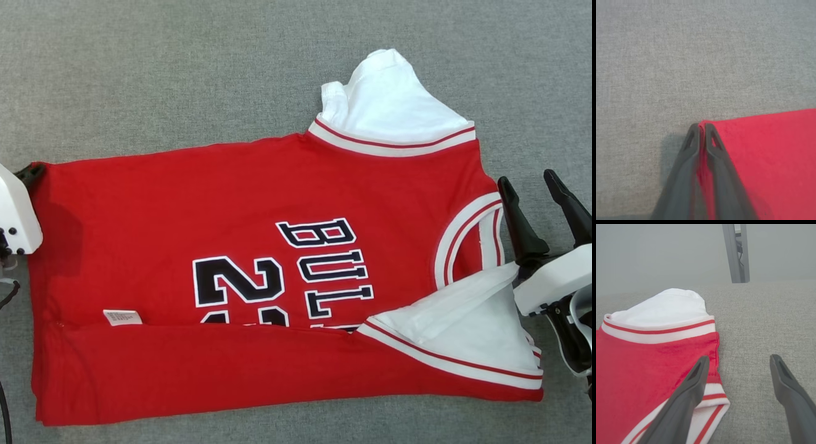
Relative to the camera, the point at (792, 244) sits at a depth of 41 cm.
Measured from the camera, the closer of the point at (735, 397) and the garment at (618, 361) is the point at (735, 397).
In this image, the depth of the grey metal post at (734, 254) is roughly 50 cm.
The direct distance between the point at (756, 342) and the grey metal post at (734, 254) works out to 45 cm.
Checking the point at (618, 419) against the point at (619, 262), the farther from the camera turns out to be the point at (619, 262).
